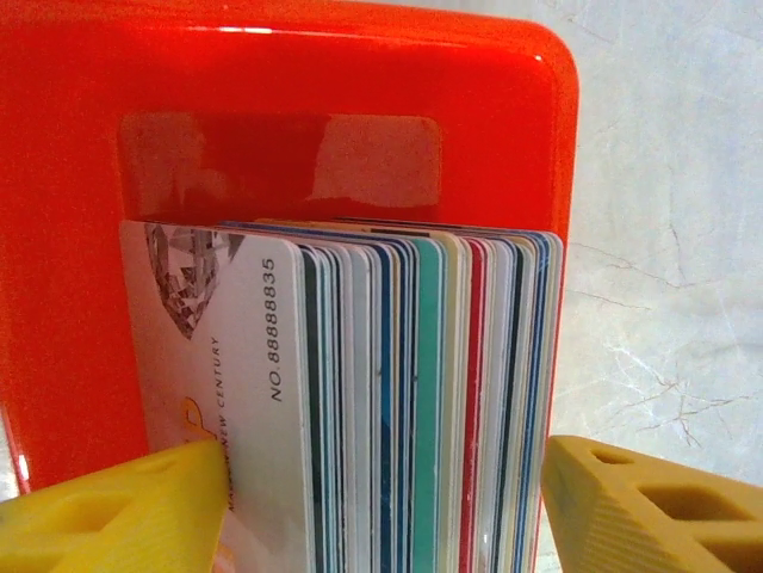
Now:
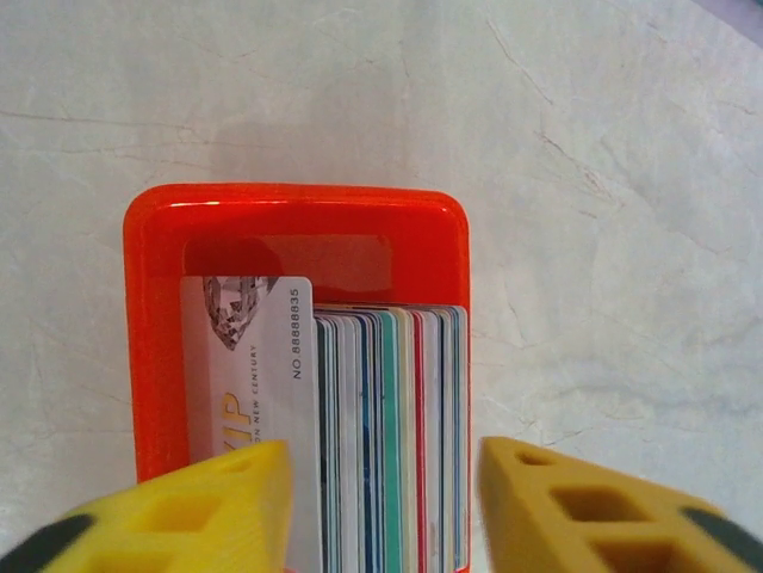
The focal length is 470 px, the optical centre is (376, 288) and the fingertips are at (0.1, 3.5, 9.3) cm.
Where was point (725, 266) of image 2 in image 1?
out of view
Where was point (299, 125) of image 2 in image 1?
out of view
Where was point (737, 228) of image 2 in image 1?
out of view
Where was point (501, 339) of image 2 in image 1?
[652, 273]
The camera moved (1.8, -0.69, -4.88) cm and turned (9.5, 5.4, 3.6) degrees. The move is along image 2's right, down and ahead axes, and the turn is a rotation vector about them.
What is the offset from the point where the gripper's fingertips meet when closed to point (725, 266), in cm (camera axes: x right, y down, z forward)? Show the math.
Same point in image 1: out of view, so can't triangulate
Estimated depth ≈ 23.7 cm
Right of the camera ≈ 17.9 cm
Down from the camera ≈ -1.1 cm
From the fingertips = (right, down, depth) - fingertips = (17.9, -1.1, 23.7) - (0.1, 3.5, 9.3) = (17.8, -4.6, 14.4) cm
Would closing now pinch that exact spot? no
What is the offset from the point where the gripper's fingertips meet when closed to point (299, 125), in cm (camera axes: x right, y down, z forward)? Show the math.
Same point in image 1: out of view, so can't triangulate
Estimated depth ≈ 16.3 cm
Right of the camera = (x - centre x) × depth / focal length = (299 - 376) × 16.3 / 470 = -2.7 cm
Down from the camera = (y - centre y) × depth / focal length = (125 - 288) × 16.3 / 470 = -5.7 cm
From the fingertips = (right, down, depth) - fingertips = (-2.7, -5.7, 16.3) - (0.1, 3.5, 9.3) = (-2.8, -9.2, 7.0) cm
Would closing now pinch that exact spot? no
